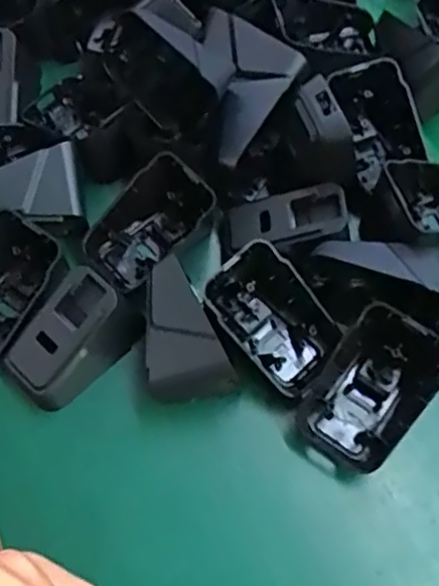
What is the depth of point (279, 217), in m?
0.33
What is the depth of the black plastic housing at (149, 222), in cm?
34.4
